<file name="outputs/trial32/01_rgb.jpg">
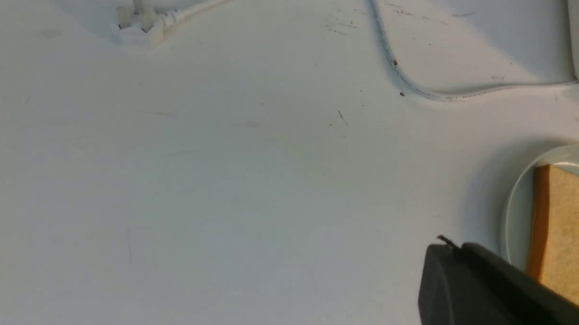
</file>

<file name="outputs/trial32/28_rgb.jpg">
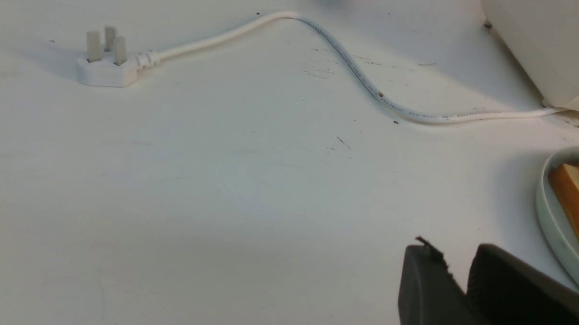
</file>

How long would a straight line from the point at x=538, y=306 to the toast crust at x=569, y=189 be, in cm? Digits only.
28.4
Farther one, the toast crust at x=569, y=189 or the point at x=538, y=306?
toast crust at x=569, y=189
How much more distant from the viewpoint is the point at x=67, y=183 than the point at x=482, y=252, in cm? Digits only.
12.8
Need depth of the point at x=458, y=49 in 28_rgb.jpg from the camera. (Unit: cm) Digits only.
48.7
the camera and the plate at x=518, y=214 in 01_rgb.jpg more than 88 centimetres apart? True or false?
false
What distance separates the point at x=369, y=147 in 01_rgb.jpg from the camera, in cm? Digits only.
35.2
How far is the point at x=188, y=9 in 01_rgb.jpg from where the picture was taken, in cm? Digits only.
35.5
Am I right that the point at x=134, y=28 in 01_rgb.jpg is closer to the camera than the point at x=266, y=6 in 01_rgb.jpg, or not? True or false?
true
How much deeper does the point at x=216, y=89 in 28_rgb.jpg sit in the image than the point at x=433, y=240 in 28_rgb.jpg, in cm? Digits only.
5.8
